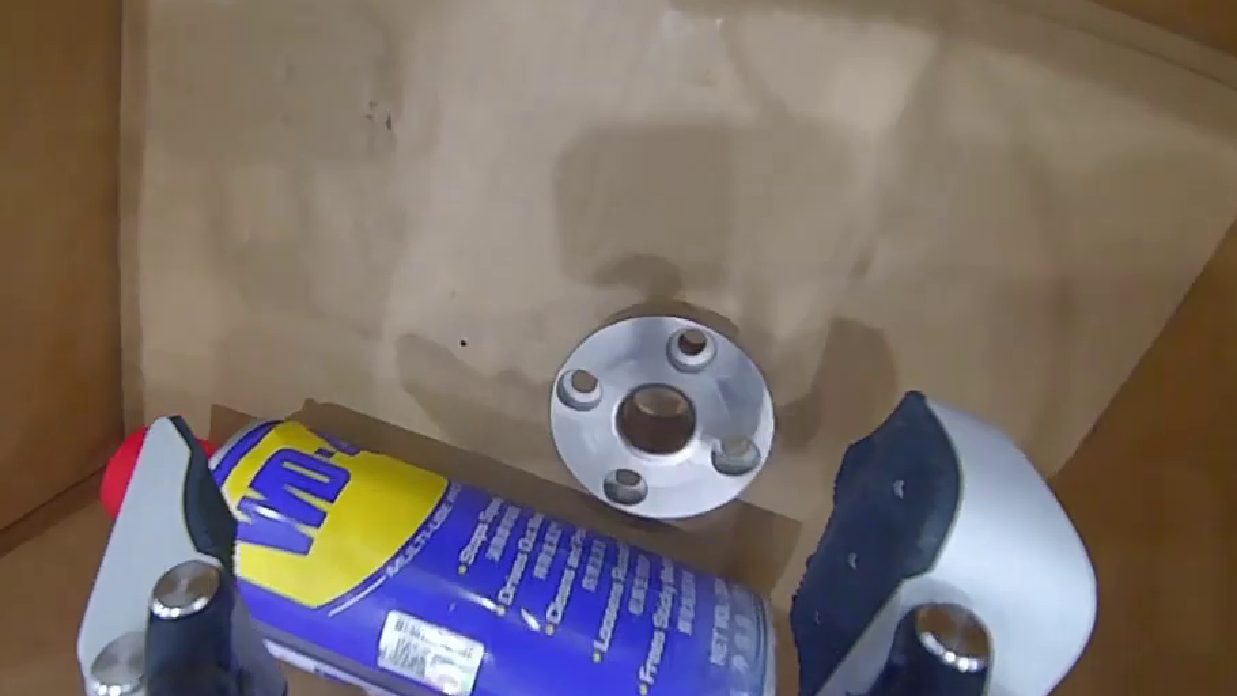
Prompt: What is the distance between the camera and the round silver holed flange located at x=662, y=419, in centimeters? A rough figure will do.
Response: Estimated at 17 centimeters.

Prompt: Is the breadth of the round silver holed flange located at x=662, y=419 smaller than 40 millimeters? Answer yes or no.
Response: No

